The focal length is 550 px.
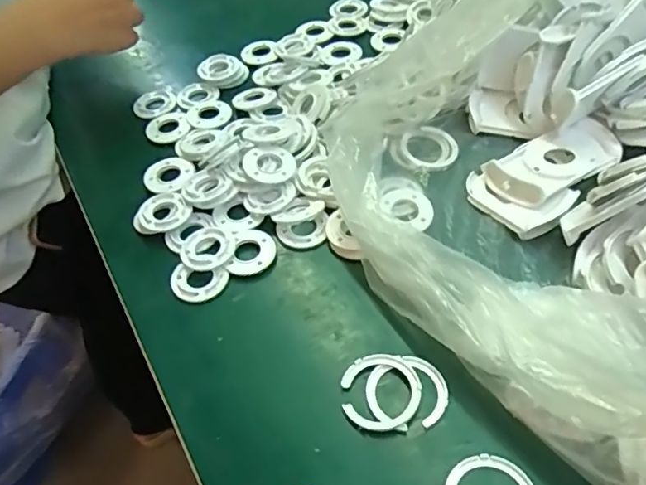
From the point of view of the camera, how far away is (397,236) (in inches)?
15.42

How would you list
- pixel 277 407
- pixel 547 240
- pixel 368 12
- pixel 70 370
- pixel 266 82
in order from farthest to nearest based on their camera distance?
pixel 70 370, pixel 368 12, pixel 266 82, pixel 547 240, pixel 277 407

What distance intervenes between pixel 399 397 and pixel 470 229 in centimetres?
15.9

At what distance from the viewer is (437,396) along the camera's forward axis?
0.353 m

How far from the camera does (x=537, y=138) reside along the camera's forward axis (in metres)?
0.490

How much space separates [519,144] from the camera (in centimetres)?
50.1

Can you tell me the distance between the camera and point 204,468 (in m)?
0.333

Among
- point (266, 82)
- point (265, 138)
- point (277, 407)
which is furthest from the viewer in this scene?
point (266, 82)

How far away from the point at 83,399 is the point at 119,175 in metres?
0.824

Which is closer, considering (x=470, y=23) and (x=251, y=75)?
(x=470, y=23)

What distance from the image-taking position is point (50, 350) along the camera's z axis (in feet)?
3.818

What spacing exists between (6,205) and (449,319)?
42.5cm

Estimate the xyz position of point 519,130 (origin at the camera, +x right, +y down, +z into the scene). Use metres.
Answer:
(0.175, -0.099, 0.505)

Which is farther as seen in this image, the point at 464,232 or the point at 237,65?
the point at 237,65

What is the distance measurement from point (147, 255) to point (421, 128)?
270 mm

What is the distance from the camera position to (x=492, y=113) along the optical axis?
519 millimetres

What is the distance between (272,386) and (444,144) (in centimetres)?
26.9

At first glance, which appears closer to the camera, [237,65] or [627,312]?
[627,312]

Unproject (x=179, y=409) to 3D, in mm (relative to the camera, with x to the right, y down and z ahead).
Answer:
(-96, 111, 359)

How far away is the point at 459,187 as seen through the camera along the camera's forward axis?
18.65 inches

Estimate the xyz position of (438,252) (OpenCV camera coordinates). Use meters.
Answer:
(0.078, 0.007, 0.378)

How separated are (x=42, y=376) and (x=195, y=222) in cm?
86.7

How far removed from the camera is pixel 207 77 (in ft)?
1.935
